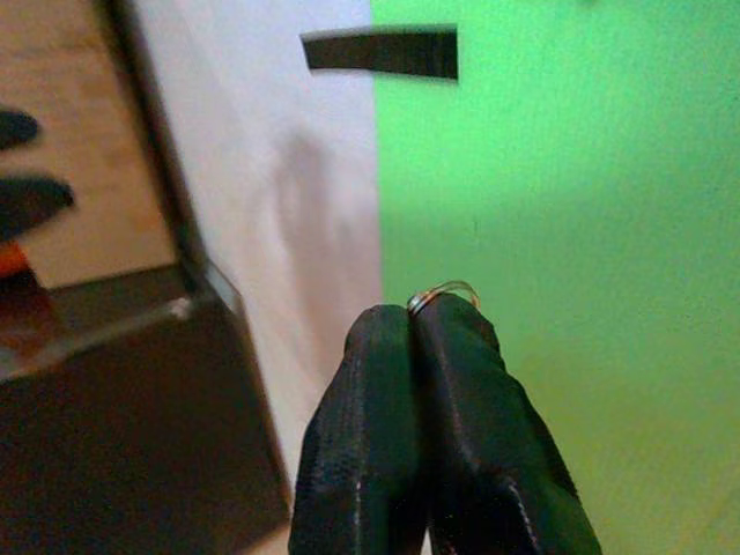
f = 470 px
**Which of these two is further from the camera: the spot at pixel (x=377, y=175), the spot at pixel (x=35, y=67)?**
It's the spot at pixel (x=35, y=67).

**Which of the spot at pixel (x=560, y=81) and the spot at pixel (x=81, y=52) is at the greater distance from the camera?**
Probably the spot at pixel (x=81, y=52).

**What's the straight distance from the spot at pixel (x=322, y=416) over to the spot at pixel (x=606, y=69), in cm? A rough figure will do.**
Estimated: 11 centimeters.

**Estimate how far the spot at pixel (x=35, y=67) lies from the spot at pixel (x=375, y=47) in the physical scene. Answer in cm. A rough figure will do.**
Approximately 46 centimeters.

